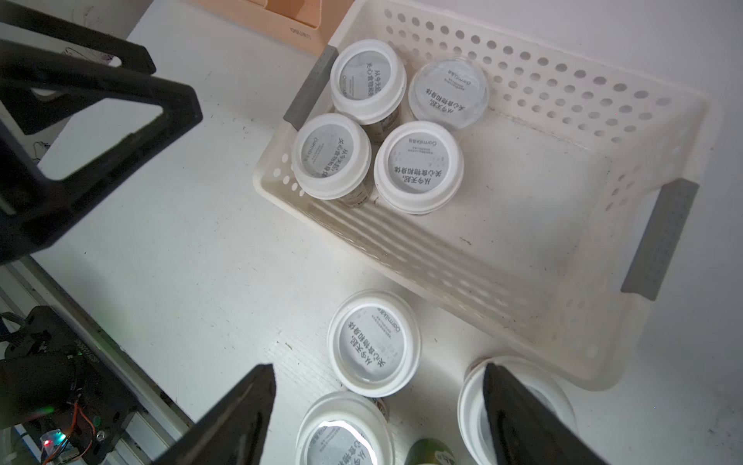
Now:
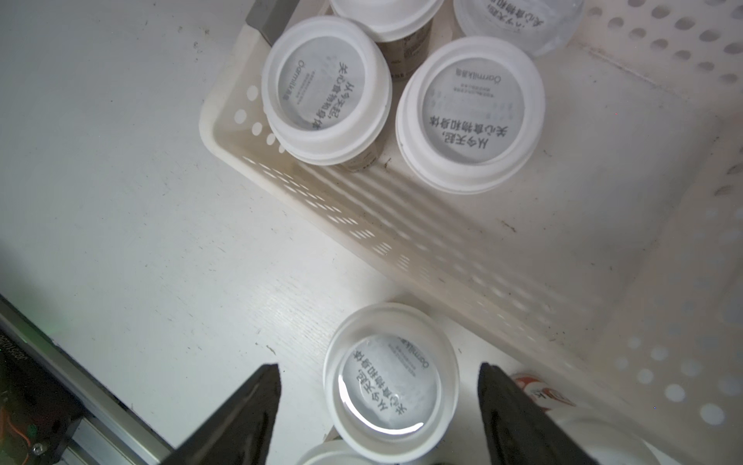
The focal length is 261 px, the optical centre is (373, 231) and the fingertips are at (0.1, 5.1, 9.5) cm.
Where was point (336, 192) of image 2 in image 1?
[339, 222]
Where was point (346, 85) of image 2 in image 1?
[343, 150]
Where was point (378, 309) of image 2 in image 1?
[365, 292]
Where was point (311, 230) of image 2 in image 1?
[321, 249]
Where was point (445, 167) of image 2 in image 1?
[403, 196]
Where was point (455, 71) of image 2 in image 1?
[408, 139]
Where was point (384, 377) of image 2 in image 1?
[369, 339]
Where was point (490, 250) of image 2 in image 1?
[453, 259]
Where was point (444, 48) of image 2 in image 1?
[399, 128]
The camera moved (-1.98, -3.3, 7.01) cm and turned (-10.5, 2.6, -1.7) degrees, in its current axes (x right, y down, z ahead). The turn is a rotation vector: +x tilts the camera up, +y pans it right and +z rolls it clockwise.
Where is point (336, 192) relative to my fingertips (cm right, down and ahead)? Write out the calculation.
Same point in image 1: (339, 222)
Lens distortion: small, but non-square pixels can throw off triangulation
Depth by eye ≈ 21.5 cm
Right of the camera ≈ -3.1 cm
Down from the camera ≈ -3.0 cm
From the fingertips = (right, down, depth) - fingertips = (-3.1, -3.0, 21.5) - (0.1, 5.1, 9.5) = (-3.2, -8.1, 12.0) cm
Would the fingertips close on that exact spot? no
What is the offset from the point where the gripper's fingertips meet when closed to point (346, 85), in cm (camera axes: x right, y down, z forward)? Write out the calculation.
Same point in image 1: (343, 150)
Lens distortion: small
Corrected for the turn = (343, 150) rotated by (10.5, -2.6, 1.7) degrees = (331, 92)
Parallax in x = 331 - 346 = -15 px
Pixels from centre = 331 - 373 = -42 px
Depth = (focal length × move right - pixels from centre × move ahead) / parallax = (261 × (-1.98) - (-42) × 7.01) / (-15) = (-516.78 - (-294.42)) / (-15) = -222.36 / (-15) = 14.8 cm
Right of the camera ≈ -1.6 cm
Down from the camera ≈ -7.6 cm
From the fingertips = (right, down, depth) - fingertips = (-1.6, -7.6, 14.8) - (0.1, 5.1, 9.5) = (-1.7, -12.7, 5.3) cm
Would the fingertips close on that exact spot? no
